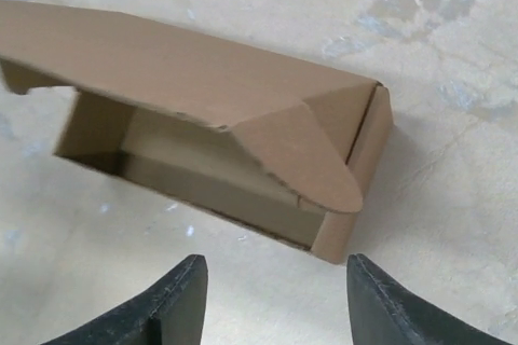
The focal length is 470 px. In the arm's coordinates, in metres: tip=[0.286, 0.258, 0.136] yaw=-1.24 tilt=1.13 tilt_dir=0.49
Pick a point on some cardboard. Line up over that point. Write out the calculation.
Cardboard: pixel (244, 129)
Going straight down, the gripper lands at: (349, 286)
Gap right in the picture ≈ 0.006 m, ignoring height (the point only appears left of the landing spot because of the viewpoint)
Gap up in the picture ≈ 0.029 m
Picture right, in the arm's axes = (cos(yaw), sin(yaw)) = (cos(-1.24), sin(-1.24)) = (0.325, -0.946)
Picture up, in the arm's axes = (-sin(yaw), cos(yaw)) = (0.946, 0.325)
Move = gap right × picture right + gap up × picture up = 0.006 × (0.325, -0.946) + 0.029 × (0.946, 0.325) = (0.029, 0.004) m
Target = tip + move = (0.286, 0.258) + (0.029, 0.004) = (0.315, 0.262) m
Distance to move = √(0.029² + 0.004²) = 0.029 m
Lined up already (within 0.02 m)? 0.029 ≥ 0.02, so no
